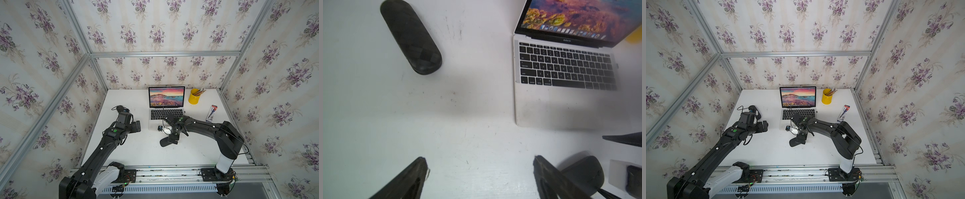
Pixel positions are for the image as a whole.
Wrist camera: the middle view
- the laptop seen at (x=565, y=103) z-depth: 26.5 centimetres
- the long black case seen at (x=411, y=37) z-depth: 20.8 centimetres
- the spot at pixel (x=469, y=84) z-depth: 24.5 centimetres
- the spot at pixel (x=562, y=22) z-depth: 25.8 centimetres
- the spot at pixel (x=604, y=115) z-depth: 27.8 centimetres
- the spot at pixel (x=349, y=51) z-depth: 22.1 centimetres
